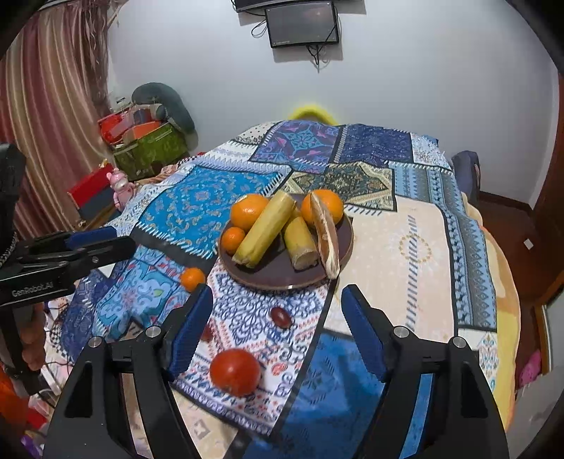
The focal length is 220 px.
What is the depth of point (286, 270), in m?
0.278
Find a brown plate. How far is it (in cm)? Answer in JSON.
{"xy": [275, 273], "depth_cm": 27.5}
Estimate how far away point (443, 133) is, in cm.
97.8
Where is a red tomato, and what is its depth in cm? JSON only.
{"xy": [233, 370], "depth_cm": 15.9}
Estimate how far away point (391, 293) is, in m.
0.233
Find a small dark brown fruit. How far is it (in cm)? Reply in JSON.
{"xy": [281, 317], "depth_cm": 22.4}
